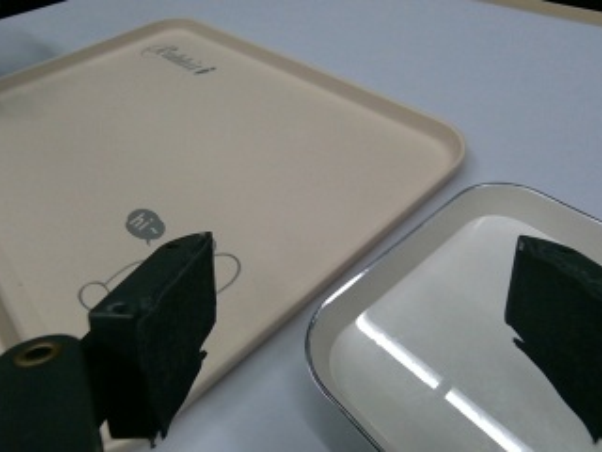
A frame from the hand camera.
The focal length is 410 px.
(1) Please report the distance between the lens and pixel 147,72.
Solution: Estimated at 38.7cm.
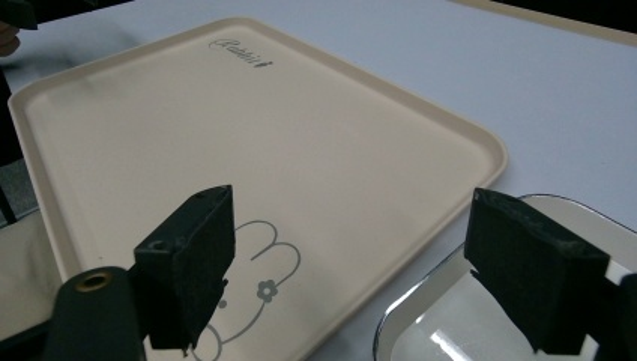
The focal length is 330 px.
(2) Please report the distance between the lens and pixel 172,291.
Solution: Estimated at 6.4cm.
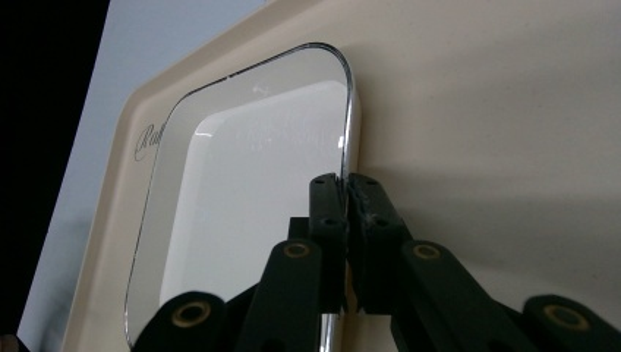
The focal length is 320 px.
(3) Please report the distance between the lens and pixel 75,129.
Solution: Estimated at 47.4cm.
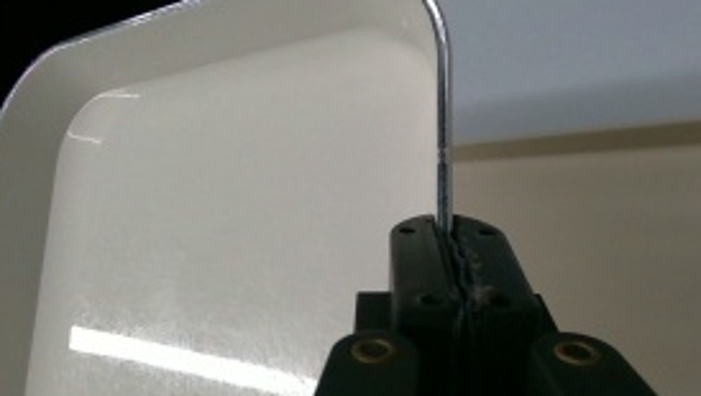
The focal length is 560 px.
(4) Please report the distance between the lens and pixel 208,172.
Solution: Estimated at 20.5cm.
